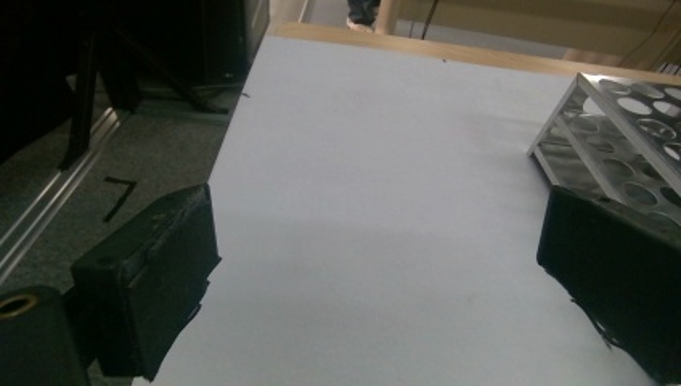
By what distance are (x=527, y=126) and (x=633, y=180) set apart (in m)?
0.138

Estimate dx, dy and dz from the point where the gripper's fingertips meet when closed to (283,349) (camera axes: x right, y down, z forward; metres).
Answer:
(-0.035, 0.068, 0.044)

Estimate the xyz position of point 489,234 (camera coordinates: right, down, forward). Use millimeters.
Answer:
(95, 26, 222)

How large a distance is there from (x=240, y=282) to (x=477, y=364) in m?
0.121

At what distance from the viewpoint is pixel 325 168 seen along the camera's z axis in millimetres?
244

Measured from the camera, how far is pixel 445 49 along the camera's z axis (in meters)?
0.469

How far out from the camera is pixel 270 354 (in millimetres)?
153

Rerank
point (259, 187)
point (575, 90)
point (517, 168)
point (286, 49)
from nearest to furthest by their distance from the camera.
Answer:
1. point (259, 187)
2. point (575, 90)
3. point (517, 168)
4. point (286, 49)

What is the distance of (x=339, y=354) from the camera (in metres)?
0.158

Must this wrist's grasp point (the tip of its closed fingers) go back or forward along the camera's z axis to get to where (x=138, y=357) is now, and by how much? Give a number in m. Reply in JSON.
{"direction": "back", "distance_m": 0.051}

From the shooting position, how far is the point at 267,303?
17.0cm

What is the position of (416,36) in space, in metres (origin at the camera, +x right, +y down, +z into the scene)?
(0.330, -0.680, 1.505)

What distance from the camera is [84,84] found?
1053mm

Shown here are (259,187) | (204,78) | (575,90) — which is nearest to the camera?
(259,187)

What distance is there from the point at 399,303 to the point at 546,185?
165 mm

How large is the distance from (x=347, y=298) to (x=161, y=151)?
120.8cm

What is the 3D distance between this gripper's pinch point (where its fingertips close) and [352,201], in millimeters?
114

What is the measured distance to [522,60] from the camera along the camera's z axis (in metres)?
0.479

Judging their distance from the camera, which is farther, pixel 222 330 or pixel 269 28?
pixel 269 28

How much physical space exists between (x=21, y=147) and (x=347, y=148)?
121.0 cm

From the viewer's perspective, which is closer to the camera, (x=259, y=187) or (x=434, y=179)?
(x=259, y=187)

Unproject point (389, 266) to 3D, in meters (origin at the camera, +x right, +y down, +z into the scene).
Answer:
(0.027, 0.041, 0.195)

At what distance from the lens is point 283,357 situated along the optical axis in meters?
0.153

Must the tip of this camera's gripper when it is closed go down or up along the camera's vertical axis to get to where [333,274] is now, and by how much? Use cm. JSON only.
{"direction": "down", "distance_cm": 4.1}

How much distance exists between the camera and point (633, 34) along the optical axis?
4.602ft

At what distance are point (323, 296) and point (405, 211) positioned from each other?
0.082 m
